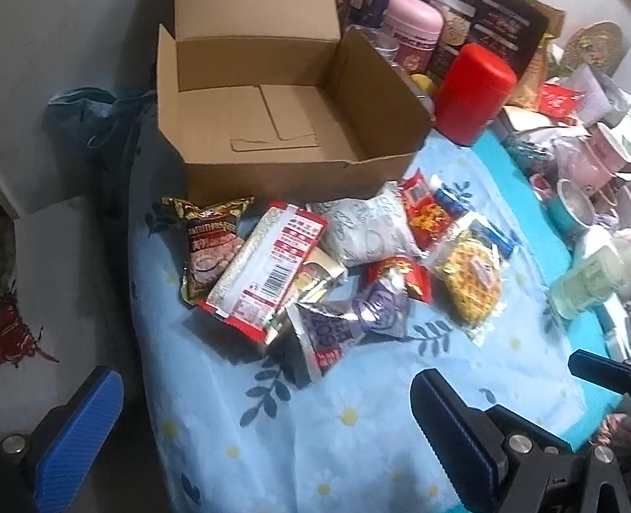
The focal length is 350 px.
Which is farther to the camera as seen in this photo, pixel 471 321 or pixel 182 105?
pixel 182 105

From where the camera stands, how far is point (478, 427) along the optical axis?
78mm

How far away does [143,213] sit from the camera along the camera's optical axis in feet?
1.061

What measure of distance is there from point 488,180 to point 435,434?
0.479 metres

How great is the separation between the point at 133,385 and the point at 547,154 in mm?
786

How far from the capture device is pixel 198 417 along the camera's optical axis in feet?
0.778

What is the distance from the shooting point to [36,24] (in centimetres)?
33.9

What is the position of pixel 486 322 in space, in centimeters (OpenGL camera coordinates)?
(19.4, -7.1, -35.4)

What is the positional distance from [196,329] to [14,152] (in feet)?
2.181

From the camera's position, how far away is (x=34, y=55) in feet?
1.257

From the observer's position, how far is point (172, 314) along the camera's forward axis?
273 millimetres

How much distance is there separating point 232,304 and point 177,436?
4.49 inches

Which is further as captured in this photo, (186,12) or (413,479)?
(186,12)

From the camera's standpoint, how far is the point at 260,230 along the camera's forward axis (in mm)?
296

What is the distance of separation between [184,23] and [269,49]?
0.392 ft

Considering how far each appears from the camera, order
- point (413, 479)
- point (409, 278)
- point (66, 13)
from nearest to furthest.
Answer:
point (413, 479), point (409, 278), point (66, 13)

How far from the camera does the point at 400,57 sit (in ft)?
1.666

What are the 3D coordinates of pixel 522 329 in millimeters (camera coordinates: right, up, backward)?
(252, -83, -362)

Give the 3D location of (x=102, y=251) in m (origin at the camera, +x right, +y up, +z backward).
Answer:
(-0.415, 0.013, -0.596)

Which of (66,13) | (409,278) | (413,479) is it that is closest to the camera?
(413,479)

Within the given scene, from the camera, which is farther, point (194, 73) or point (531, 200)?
point (531, 200)

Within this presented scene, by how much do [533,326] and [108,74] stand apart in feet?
2.528

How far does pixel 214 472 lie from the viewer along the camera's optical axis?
21.6 cm
